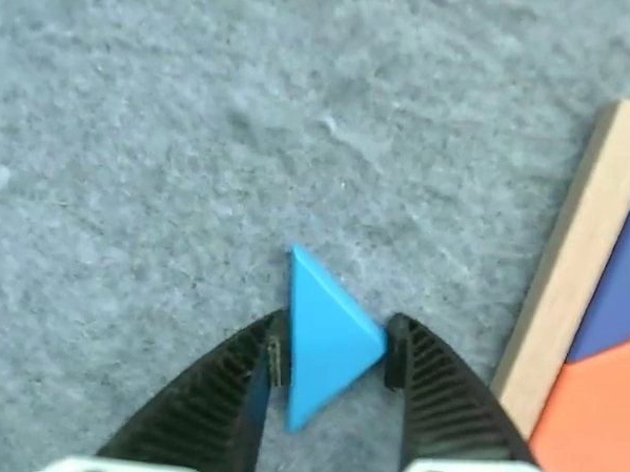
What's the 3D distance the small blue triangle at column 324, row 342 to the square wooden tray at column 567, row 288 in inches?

2.2 inches.

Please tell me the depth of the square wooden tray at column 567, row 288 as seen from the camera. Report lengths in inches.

4.1 inches.

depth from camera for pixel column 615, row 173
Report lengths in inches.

3.9 inches.

